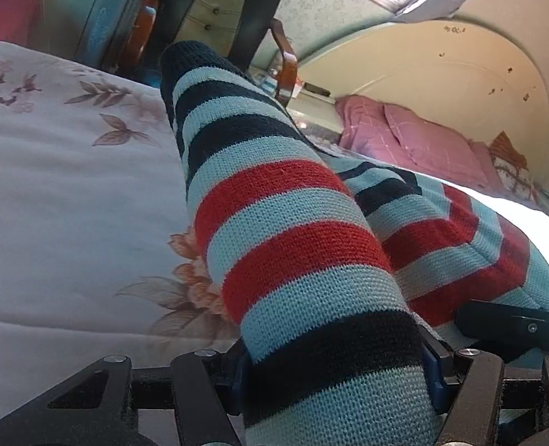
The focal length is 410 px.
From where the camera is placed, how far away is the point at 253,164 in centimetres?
13.6

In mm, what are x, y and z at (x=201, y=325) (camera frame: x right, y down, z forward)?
(-49, 66, 261)

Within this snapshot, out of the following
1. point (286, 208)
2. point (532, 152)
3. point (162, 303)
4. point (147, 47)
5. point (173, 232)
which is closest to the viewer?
point (286, 208)

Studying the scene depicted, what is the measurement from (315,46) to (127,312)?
169.9 cm

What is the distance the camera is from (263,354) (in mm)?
109

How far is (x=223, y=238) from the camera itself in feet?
0.418

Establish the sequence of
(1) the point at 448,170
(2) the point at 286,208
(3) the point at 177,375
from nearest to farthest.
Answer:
1. (3) the point at 177,375
2. (2) the point at 286,208
3. (1) the point at 448,170

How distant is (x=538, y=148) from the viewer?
7.782 feet

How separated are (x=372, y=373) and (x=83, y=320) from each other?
0.182 m

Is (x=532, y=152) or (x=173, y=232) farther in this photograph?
(x=532, y=152)

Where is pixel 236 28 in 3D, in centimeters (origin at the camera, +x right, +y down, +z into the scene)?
(-15.9, -71.6, 141.0)

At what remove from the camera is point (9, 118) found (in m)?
0.297

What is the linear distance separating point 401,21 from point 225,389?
1.851 meters

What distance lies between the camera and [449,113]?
201.4 centimetres

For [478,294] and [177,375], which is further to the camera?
[478,294]

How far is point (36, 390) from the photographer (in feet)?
0.584

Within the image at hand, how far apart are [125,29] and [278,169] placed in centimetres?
141.4

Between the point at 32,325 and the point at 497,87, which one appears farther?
the point at 497,87

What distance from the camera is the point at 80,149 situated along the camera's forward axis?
317 millimetres

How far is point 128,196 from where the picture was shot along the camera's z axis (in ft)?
1.024

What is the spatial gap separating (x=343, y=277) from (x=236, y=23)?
149.7 cm

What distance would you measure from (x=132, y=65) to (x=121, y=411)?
1180 mm

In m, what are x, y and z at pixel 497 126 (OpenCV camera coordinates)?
(1.310, -0.595, 2.156)
